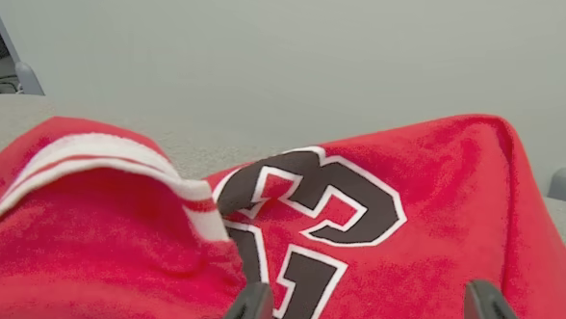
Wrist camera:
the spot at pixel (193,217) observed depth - 15.6 cm
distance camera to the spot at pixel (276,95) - 70.9 cm
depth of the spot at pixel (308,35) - 63.5 cm
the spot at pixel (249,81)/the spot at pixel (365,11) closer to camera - The spot at pixel (365,11)
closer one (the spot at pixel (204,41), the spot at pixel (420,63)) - The spot at pixel (420,63)
